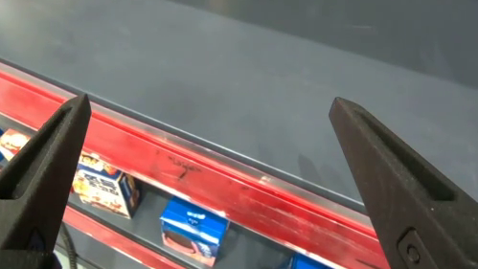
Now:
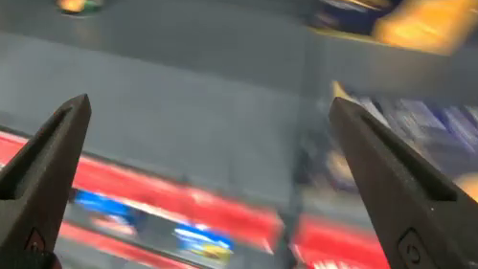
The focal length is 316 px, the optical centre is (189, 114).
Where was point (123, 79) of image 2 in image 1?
[302, 67]
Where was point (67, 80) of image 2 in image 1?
[218, 58]
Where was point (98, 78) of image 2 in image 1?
[263, 60]
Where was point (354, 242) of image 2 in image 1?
out of view
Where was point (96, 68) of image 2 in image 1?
[257, 46]
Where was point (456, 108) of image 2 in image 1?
out of view
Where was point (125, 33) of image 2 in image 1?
[287, 6]
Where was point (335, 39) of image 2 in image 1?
out of view
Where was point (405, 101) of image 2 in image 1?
out of view
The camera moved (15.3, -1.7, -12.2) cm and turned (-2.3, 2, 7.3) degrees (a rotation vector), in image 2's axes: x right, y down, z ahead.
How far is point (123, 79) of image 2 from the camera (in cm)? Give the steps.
In image 1: (302, 67)
Lens distortion: small
Corrected for the turn = (302, 67) rotated by (2.3, -2, -7.3) degrees = (283, 41)
Parallax in x = 283 − 123 = 160 px
Pixels from centre = 283 − 189 = 94 px
Depth = (focal length × move right − pixels from centre × move ahead) ÷ parallax = (316 × 15.3 − 94 × (-12.2)) ÷ 160 = (4834.8 − (-1146.8)) ÷ 160 = 5981.6 ÷ 160 = 37.4 cm
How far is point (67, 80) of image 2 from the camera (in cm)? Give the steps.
In image 1: (218, 58)
Lens distortion: small
Corrected for the turn = (218, 58) rotated by (2.3, -2, -7.3) degrees = (199, 42)
Parallax in x = 199 − 67 = 132 px
Pixels from centre = 199 − 189 = 10 px
Depth = (focal length × move right − pixels from centre × move ahead) ÷ parallax = (316 × 15.3 − 10 × (-12.2)) ÷ 132 = (4834.8 − (-122)) ÷ 132 = 4956.8 ÷ 132 = 37.6 cm
